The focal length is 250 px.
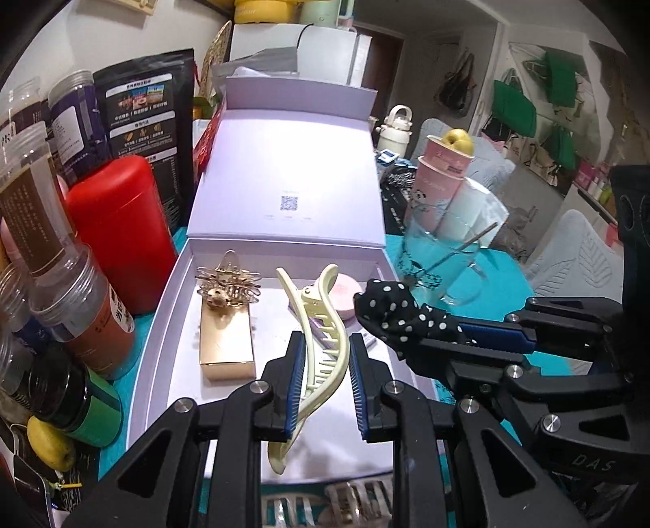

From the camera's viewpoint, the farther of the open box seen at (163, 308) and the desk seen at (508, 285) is the desk.
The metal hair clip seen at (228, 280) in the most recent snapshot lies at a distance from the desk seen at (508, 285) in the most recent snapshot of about 17.3 inches.
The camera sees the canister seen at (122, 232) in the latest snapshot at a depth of 6.4 inches.
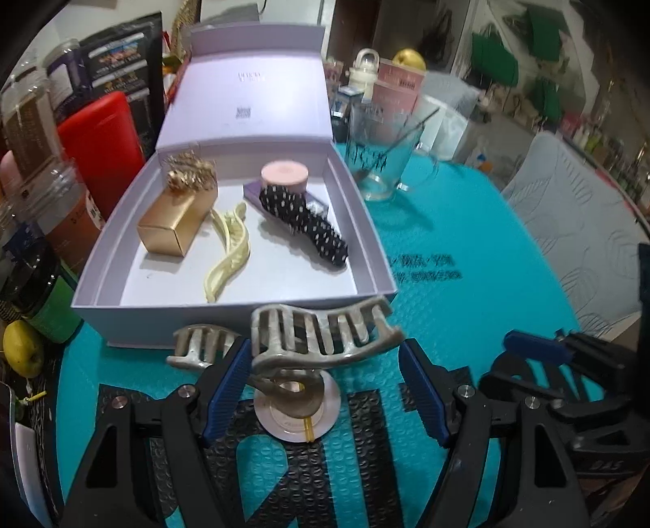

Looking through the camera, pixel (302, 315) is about 5.0 inches away.
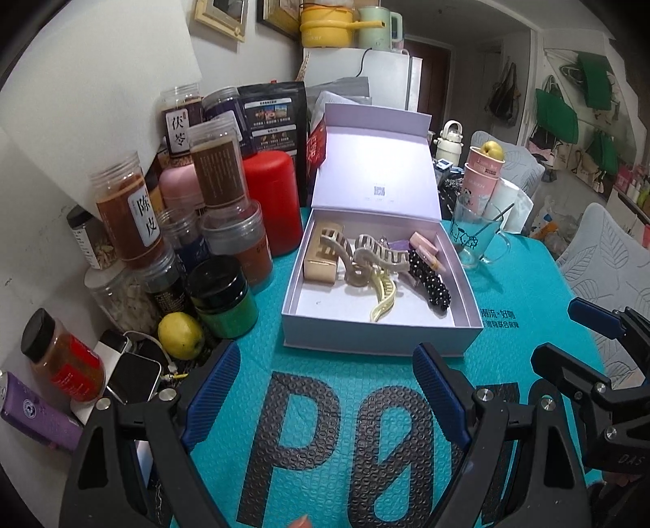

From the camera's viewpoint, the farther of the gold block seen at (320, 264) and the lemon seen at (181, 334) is the gold block.
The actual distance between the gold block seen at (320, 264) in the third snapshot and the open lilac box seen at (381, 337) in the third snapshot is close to 5.1 inches.
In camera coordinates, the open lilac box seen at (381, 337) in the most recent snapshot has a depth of 9.8 inches.
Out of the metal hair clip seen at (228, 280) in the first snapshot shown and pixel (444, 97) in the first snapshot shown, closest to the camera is the metal hair clip seen at (228, 280) in the first snapshot shown.
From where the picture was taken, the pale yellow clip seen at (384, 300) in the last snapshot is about 11.8 inches away.
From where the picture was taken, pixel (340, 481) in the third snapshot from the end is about 4.4 inches away.
